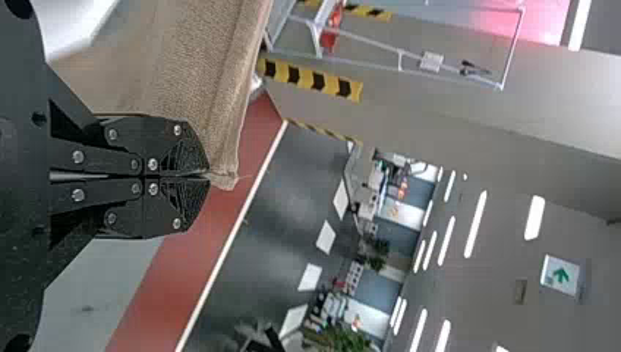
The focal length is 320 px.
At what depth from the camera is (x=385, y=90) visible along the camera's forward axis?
6.771 feet

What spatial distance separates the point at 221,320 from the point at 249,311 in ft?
2.391

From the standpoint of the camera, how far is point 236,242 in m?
2.980

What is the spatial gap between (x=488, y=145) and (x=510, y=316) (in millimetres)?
2266

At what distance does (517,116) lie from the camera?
1.845 metres

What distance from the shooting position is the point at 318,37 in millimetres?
1966

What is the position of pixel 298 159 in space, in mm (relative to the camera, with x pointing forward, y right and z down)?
(3803, -205, -184)

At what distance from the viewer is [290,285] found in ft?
18.009

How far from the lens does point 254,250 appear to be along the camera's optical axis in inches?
134.74

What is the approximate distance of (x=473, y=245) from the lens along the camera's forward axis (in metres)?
5.494

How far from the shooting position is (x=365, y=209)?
9065 mm

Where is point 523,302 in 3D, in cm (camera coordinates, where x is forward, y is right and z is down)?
(310.5, 205.3, 126.3)

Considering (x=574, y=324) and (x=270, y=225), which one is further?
(x=270, y=225)

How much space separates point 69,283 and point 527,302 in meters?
3.611

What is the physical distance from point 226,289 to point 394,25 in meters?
2.744

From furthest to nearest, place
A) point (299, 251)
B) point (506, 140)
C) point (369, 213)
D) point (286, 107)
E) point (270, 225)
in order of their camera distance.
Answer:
point (369, 213), point (299, 251), point (270, 225), point (286, 107), point (506, 140)

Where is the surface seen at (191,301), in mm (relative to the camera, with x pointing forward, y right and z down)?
(2533, -994, 1015)

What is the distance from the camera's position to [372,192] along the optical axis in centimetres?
842.0

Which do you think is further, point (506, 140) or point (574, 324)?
point (574, 324)

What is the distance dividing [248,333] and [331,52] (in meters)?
3.684

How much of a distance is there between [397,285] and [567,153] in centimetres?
1241.2

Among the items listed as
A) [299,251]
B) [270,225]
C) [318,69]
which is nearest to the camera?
[318,69]
